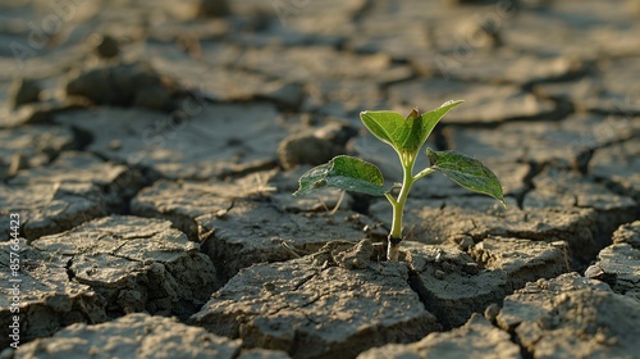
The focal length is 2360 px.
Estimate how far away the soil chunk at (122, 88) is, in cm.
140.1
